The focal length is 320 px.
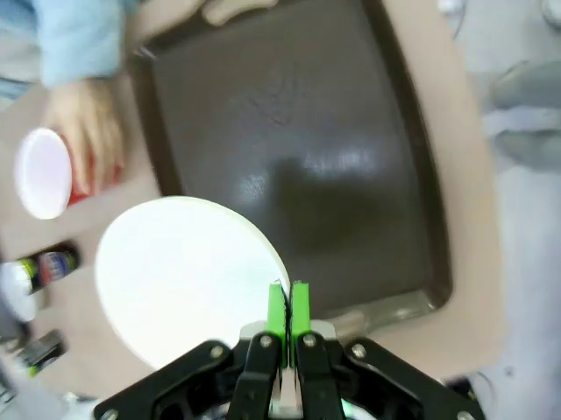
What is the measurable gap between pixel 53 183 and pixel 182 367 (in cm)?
31.5

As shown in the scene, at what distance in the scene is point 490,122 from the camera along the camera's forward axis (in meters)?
1.00

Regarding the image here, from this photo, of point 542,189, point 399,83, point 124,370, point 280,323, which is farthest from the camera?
point 542,189

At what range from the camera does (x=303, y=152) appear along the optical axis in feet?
1.06

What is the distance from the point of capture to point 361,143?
0.31m

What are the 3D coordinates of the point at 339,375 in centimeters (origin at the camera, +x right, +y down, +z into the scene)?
(1.8, 5.2, 9.4)

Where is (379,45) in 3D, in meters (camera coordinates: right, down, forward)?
(0.098, -0.177, 0.285)

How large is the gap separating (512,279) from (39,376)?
5.550 ft

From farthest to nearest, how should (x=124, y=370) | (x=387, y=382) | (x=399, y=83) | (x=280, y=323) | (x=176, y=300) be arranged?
(x=124, y=370)
(x=399, y=83)
(x=176, y=300)
(x=280, y=323)
(x=387, y=382)

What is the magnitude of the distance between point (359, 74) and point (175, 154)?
0.22 meters

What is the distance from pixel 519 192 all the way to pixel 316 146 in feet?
3.79

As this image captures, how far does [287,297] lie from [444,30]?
0.32 meters

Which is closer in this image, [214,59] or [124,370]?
[214,59]

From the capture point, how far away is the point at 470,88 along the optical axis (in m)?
0.28

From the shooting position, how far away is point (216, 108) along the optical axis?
0.33 m

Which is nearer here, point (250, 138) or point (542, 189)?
point (250, 138)

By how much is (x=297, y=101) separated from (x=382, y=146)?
98 mm

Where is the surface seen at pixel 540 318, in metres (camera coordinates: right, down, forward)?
(1.226, 0.487, 1.117)

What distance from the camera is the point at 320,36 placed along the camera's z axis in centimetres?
29.4

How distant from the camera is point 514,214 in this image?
1.05 m

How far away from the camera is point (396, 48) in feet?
0.88

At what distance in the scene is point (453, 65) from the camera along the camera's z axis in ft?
0.90
